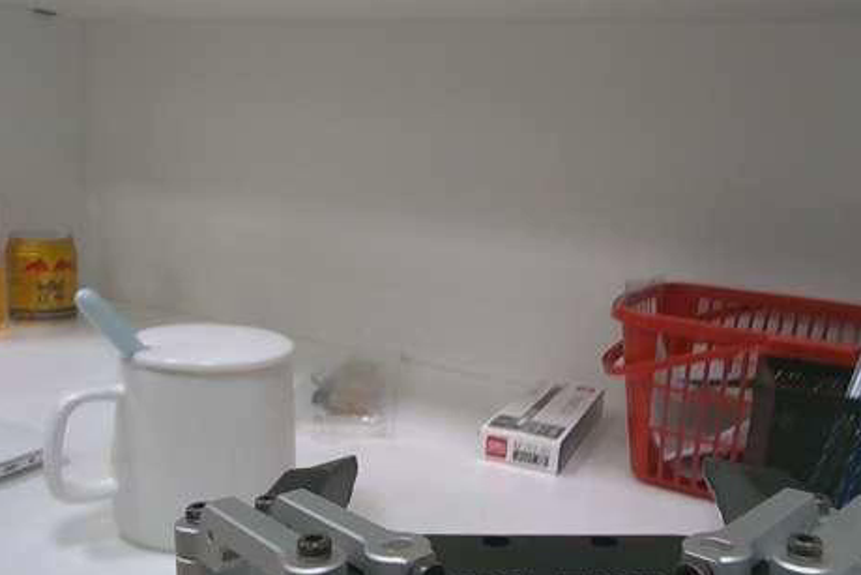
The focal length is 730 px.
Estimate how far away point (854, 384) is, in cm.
37.1
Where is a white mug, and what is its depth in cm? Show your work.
Location: (203, 399)
Edges: (102, 499), (286, 339)
Apparent size = √((286 - 102)² + (499 - 339)²) = 244 px
Physical size ≈ 11.4 cm
Depth = focal length × physical size / apparent size = 730 × 11.4 / 244 = 34.1 cm
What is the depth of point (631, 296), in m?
0.517
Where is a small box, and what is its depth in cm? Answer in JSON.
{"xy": [536, 429], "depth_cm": 49.2}
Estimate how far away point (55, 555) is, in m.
0.337
